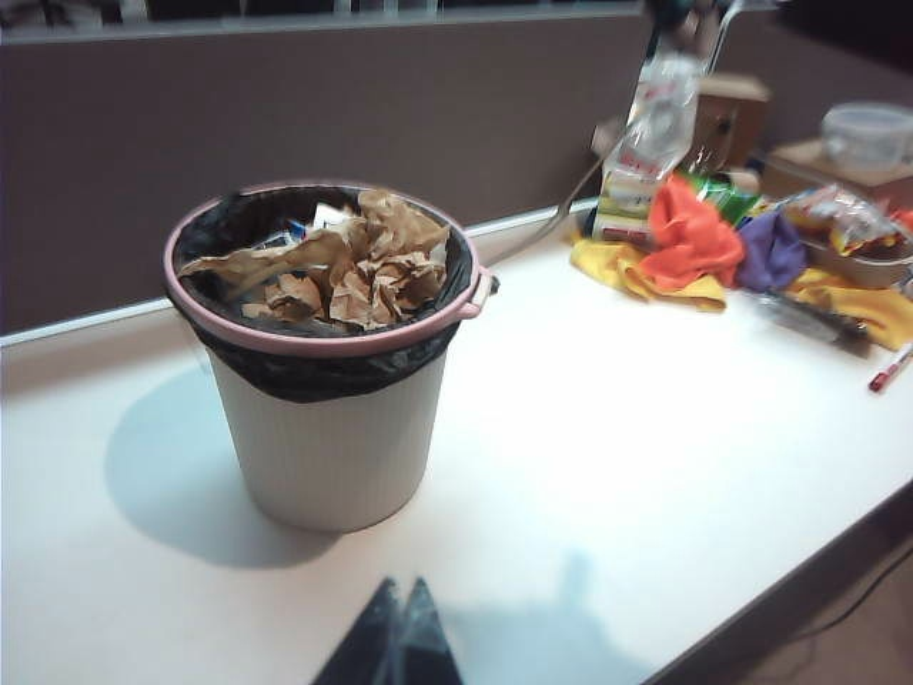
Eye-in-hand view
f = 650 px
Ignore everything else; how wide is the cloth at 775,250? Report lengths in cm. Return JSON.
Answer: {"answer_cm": 9.2}
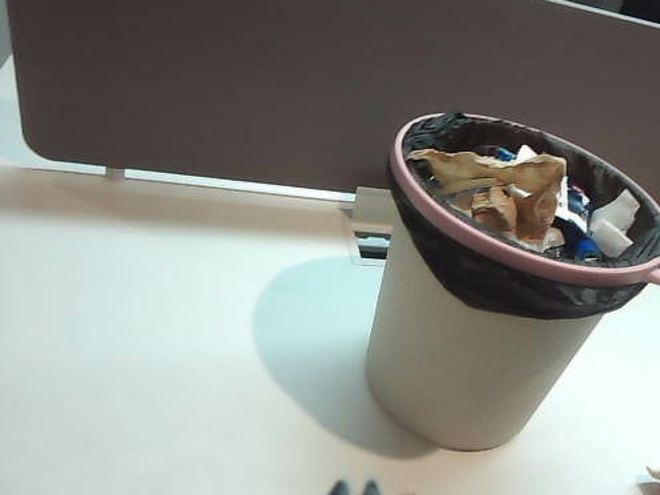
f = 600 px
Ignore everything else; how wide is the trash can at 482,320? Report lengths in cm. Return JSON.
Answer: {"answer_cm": 22.1}
